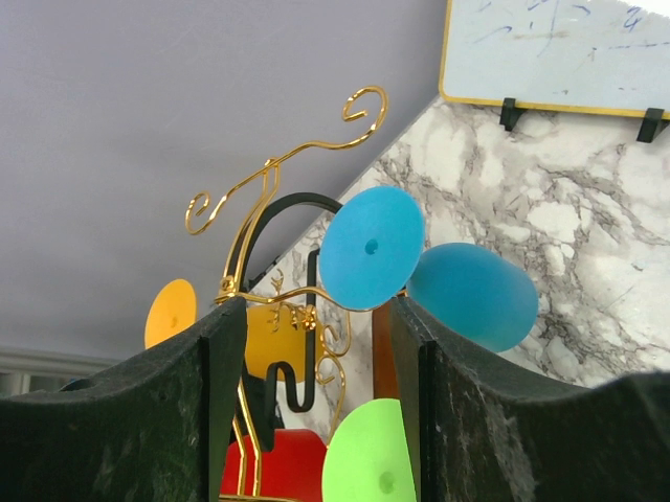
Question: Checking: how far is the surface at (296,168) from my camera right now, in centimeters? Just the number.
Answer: 64.9

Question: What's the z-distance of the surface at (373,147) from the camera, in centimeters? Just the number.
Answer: 66.8

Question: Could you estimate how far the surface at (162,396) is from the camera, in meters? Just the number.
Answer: 0.073

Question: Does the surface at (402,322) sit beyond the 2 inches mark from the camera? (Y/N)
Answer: Y

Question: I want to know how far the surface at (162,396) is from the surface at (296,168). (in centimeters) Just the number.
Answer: 59.8

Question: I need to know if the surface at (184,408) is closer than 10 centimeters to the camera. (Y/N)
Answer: Y

